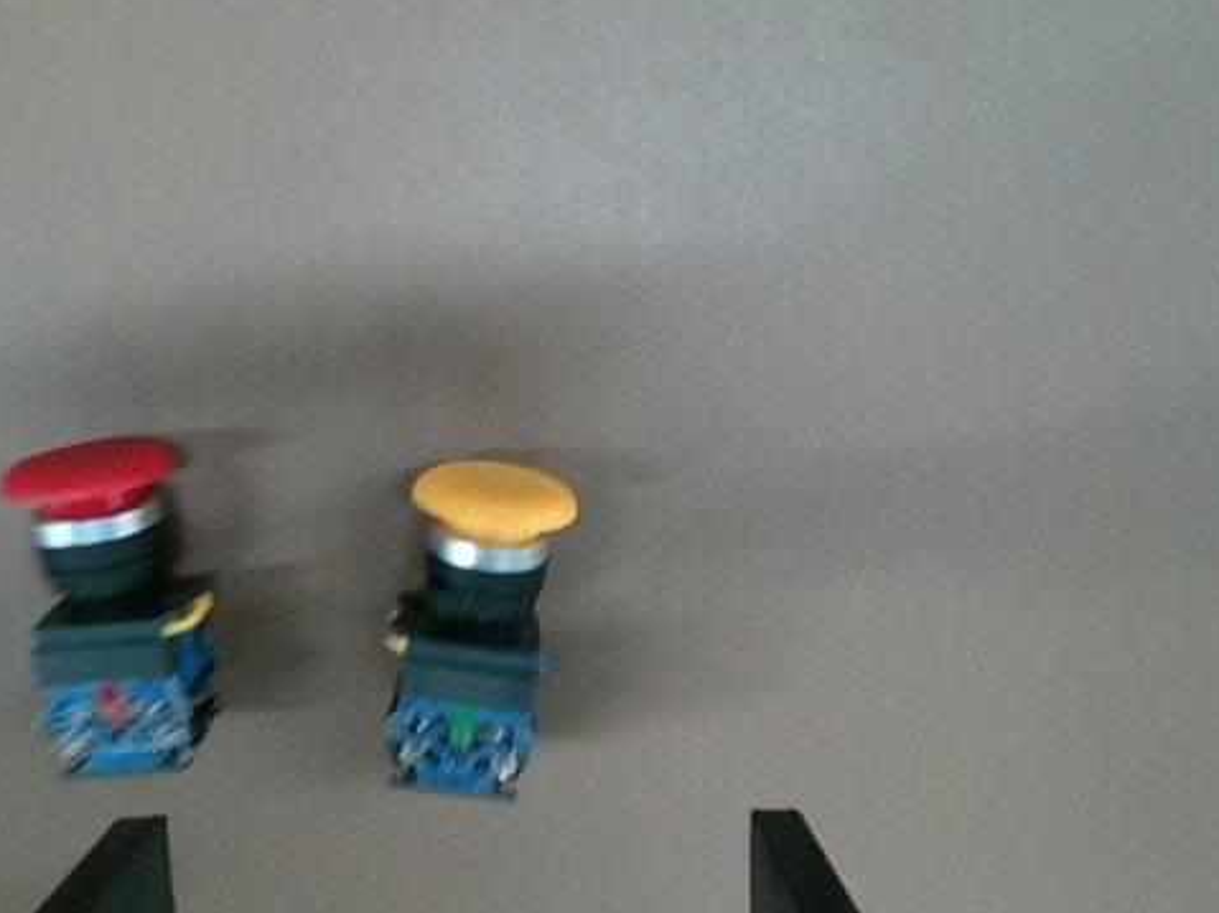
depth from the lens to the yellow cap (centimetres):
22.8
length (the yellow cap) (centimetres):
3.8
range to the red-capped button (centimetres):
22.7
